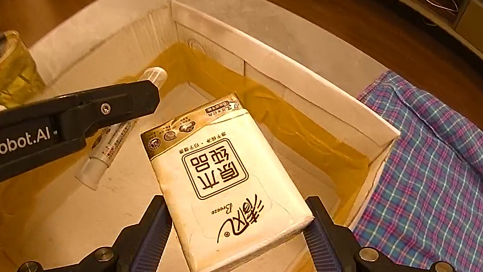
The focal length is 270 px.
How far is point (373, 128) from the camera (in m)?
0.162
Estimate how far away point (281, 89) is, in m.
0.204
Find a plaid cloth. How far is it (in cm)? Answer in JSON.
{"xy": [450, 198], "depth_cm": 24.0}
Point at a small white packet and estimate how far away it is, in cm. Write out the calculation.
Position in the image: (232, 198)
Endpoints: (169, 209), (278, 159)
Span in pixels = sqrt((278 - 169)**2 + (209 - 159)**2) = 120 px
Physical span ~ 4.9 cm
Depth = focal length * physical span / span in pixels = 270 * 4.9 / 120 = 11.0 cm
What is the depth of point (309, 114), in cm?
20.1
